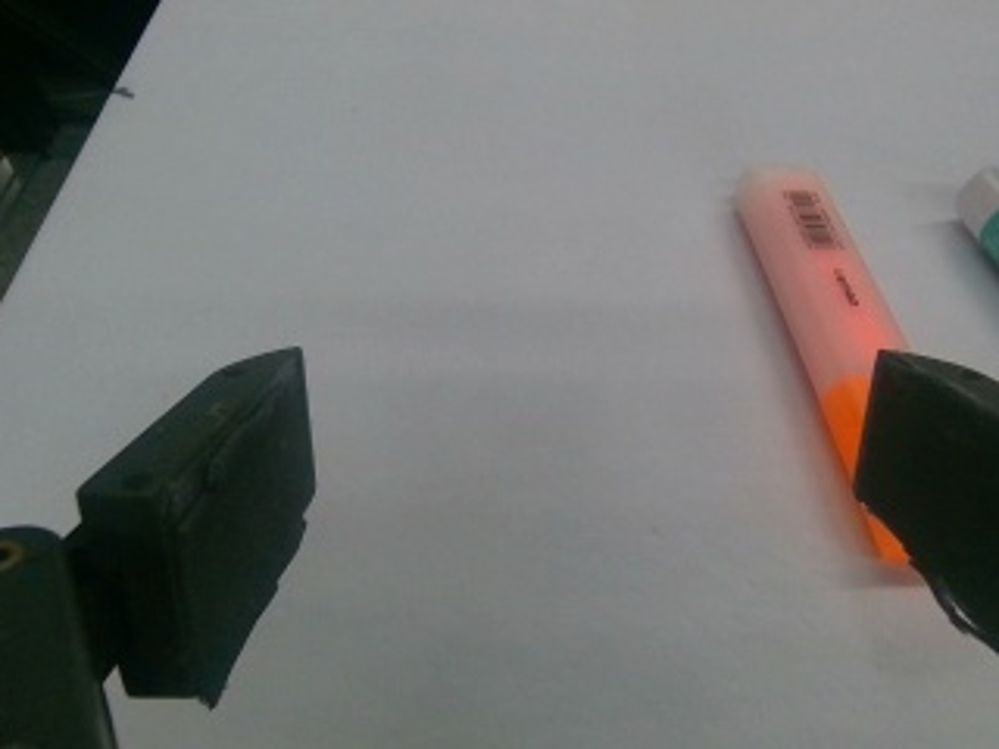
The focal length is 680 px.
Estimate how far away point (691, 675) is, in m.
0.129
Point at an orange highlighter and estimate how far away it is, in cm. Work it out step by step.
Position in the image: (825, 288)
Edge pixels: (792, 327), (878, 291)
Span in pixels = √((878 − 792)² + (327 − 291)²) = 93 px
Actual span ≈ 2.3 cm
Depth = focal length × actual span / span in pixels = 680 × 2.3 / 93 = 16.8 cm
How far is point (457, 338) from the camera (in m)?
0.173
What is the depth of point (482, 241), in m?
0.194
